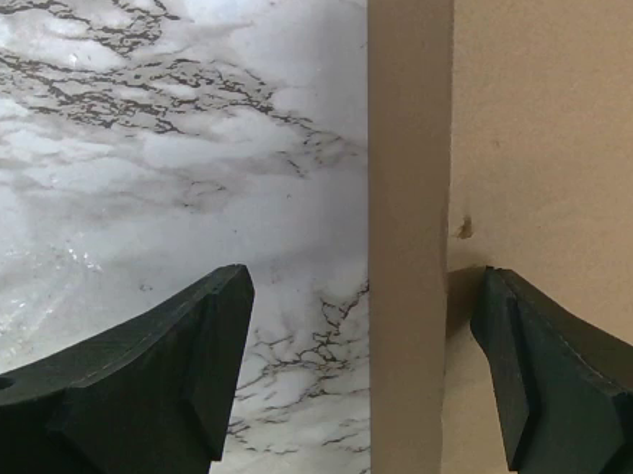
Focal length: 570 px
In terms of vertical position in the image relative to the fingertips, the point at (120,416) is further down.
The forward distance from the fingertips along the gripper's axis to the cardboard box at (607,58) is 4.4 cm.
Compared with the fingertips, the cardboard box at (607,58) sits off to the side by 6.4 cm to the right.
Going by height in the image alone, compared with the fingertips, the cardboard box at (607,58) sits higher.
